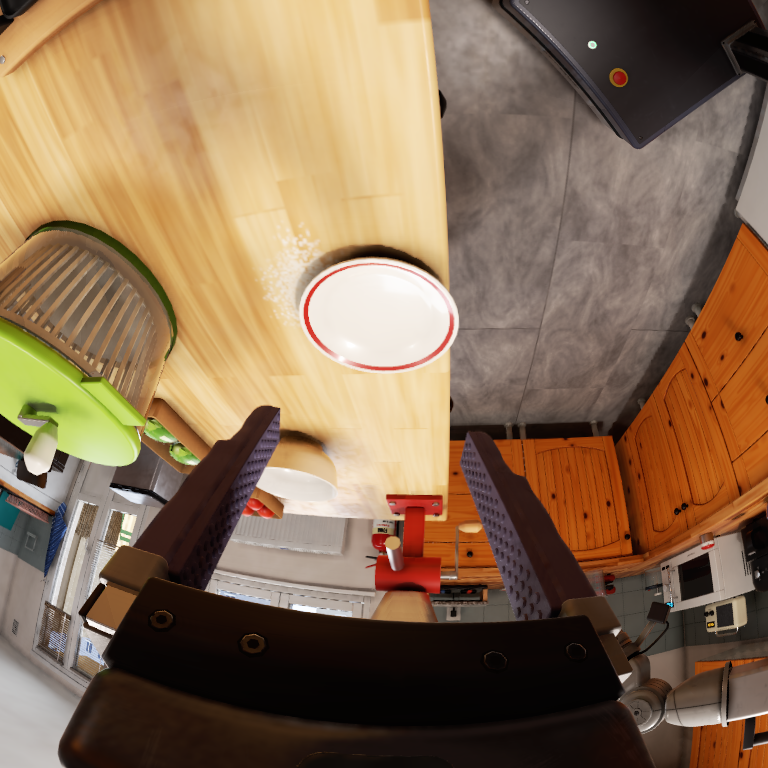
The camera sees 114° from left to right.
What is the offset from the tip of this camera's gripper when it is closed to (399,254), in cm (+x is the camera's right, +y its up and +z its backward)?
(1.7, 12.6, -13.0)

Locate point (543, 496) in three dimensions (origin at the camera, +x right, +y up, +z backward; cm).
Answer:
(81.4, -57.4, -180.9)

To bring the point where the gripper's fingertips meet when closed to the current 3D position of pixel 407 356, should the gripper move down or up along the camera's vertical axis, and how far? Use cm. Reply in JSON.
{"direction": "up", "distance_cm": 5.0}

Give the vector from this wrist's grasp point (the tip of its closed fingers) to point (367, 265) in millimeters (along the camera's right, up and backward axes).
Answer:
(-8, 114, -121)

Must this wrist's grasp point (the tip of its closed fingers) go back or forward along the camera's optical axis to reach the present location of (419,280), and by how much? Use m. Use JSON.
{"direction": "forward", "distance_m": 0.132}

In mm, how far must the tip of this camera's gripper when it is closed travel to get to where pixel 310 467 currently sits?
368

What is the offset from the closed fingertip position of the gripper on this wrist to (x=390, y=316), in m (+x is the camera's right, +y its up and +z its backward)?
(0.011, 0.084, -0.180)

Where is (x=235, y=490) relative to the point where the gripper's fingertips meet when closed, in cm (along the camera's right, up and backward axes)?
(-3.9, -0.8, 6.1)

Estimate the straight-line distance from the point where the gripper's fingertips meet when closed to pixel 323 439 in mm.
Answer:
412

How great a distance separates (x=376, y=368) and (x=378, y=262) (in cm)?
13.1

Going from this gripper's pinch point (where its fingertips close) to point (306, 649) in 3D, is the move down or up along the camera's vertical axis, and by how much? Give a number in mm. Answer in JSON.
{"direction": "down", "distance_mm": 16}

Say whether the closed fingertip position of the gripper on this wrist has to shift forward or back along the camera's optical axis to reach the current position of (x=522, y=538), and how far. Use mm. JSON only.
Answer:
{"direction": "back", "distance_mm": 70}

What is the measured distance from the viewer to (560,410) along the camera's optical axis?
6.808ft

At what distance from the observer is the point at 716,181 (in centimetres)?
86.6

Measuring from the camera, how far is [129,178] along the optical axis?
0.778ft

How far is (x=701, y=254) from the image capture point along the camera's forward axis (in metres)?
1.118

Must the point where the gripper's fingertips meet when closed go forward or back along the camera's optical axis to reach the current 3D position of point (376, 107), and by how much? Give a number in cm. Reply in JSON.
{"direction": "forward", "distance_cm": 3.4}

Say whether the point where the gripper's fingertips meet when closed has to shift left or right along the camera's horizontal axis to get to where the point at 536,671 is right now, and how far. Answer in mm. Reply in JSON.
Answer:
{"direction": "right", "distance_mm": 29}

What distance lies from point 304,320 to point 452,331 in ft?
0.432

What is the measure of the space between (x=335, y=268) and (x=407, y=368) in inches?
5.27
